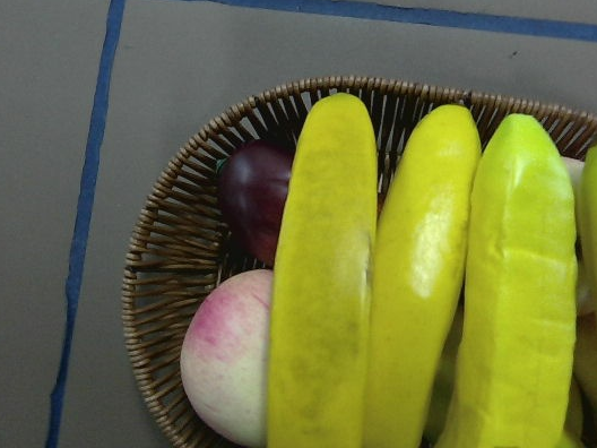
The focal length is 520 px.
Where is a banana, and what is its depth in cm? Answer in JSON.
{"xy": [320, 292], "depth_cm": 19.5}
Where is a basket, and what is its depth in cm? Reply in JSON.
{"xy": [182, 252], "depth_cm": 29.2}
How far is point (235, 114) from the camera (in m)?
0.270
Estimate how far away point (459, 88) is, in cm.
30.7
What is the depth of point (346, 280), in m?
0.195
